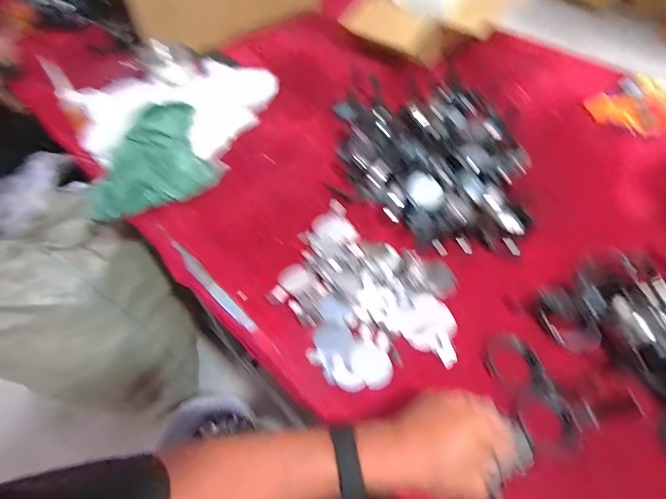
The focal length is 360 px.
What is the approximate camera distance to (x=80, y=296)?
0.83 meters

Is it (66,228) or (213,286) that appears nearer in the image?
(213,286)

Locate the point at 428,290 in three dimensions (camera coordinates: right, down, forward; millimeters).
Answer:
(162, 69, 609)

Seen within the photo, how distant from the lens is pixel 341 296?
592 mm

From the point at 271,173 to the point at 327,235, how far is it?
22.6cm

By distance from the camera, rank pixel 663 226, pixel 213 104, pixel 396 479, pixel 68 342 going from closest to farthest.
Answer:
pixel 396 479
pixel 663 226
pixel 68 342
pixel 213 104

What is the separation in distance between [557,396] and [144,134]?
83.9 centimetres

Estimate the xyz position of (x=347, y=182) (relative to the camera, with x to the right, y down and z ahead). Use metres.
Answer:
(0.031, -0.145, 0.773)

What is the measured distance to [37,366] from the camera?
853 millimetres

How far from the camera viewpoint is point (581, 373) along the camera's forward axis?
52.4cm

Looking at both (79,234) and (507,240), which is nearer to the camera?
(507,240)

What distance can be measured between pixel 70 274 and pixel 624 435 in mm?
1063

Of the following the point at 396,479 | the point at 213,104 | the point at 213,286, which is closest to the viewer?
the point at 396,479

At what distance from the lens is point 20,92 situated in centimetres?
119.8

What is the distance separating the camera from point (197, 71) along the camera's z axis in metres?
1.00

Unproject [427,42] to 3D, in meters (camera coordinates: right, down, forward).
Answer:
(0.276, -0.601, 1.044)

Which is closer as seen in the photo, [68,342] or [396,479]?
[396,479]

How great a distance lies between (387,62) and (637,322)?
81.7 cm

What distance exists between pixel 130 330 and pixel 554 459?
3.043ft

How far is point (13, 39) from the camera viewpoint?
123.7cm

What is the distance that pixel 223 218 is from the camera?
740mm

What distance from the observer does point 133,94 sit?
1.00 metres

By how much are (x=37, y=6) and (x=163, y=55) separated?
43.76 inches
